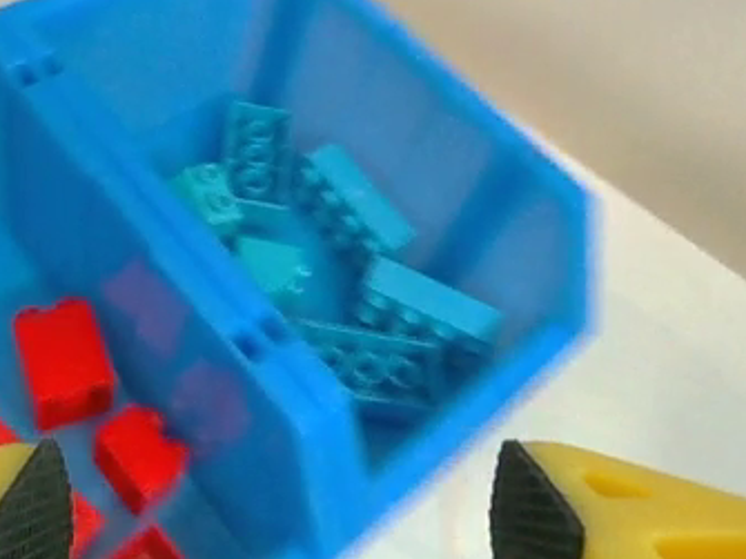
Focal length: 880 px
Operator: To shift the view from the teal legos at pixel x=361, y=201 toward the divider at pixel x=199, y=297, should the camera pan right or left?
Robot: Left
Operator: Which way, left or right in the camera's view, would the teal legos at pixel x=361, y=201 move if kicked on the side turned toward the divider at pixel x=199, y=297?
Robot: Right
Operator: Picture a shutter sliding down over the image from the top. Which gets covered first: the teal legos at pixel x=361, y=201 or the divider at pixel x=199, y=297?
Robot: The teal legos
